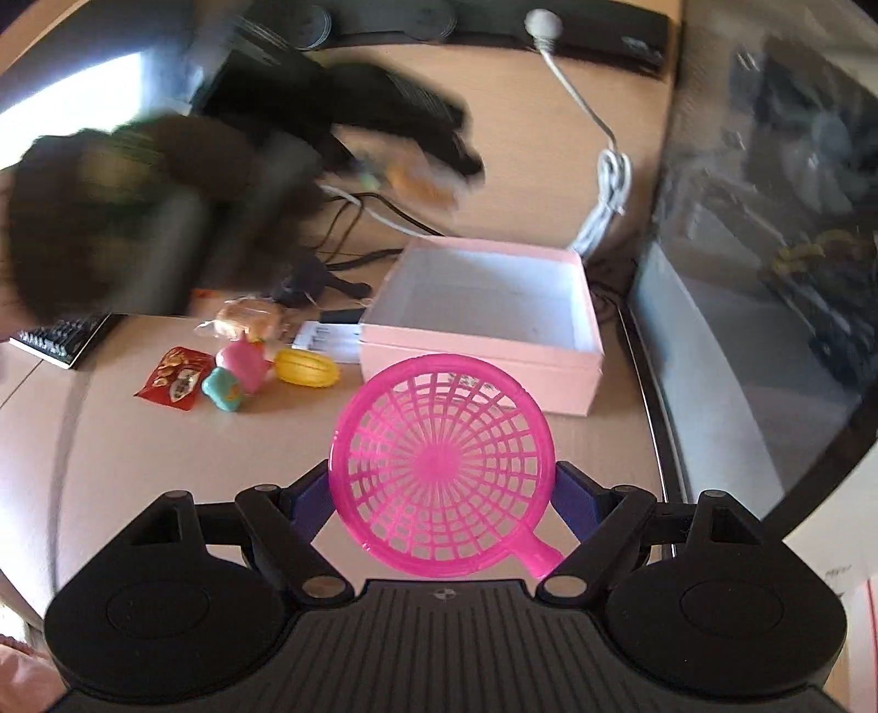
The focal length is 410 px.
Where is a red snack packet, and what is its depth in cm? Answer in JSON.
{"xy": [175, 375], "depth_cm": 33.4}
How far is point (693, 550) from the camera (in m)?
0.060
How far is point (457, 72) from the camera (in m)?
0.361
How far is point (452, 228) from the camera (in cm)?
49.3
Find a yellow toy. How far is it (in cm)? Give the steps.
Pixel: (307, 367)
Edges: (303, 386), (309, 350)
Apparent size = √((309 - 303)² + (386 - 350)²) = 36 px
Physical size ≈ 3.2 cm
Distance from the camera = focal length · physical size / apparent size = 410 · 3.2 / 36 = 36.4 cm
